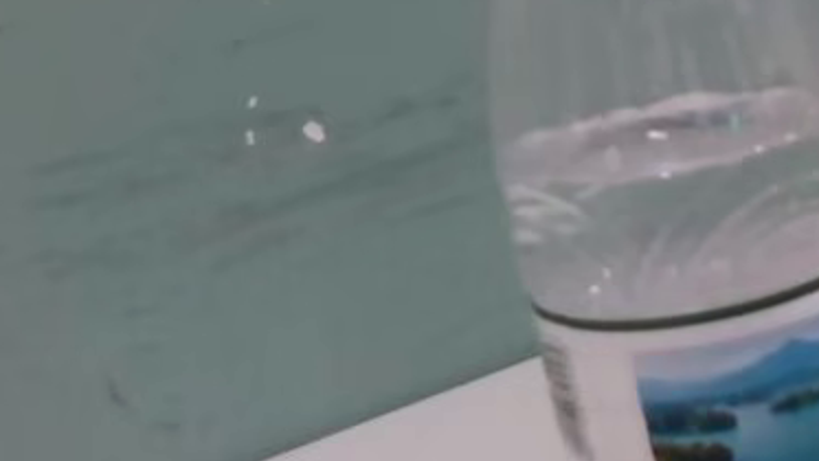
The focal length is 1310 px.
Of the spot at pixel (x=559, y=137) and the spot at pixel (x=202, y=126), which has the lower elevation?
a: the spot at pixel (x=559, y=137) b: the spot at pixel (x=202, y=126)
b

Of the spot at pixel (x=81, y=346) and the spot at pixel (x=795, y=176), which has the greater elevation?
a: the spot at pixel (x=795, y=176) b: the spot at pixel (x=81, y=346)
a

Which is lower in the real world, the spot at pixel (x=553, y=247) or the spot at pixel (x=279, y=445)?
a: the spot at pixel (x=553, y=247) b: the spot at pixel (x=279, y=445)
b

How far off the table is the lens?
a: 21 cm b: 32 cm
a

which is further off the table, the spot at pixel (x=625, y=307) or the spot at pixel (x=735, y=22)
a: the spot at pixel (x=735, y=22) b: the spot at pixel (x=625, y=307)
a

